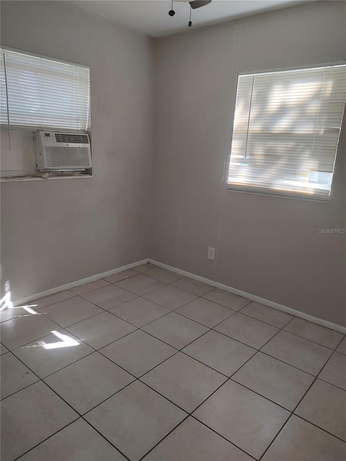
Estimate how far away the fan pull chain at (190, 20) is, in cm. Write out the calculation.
Opposite edges: (191, 7), (189, 27)
Physical size: about 9.4 cm
Size in the image = sqrt((191 - 189)^2 + (27 - 7)^2) = 20 px
Focal length: about 320 px
Depth = focal length * physical size / size in the image = 320 * 9.4 / 20 = 150.4 cm
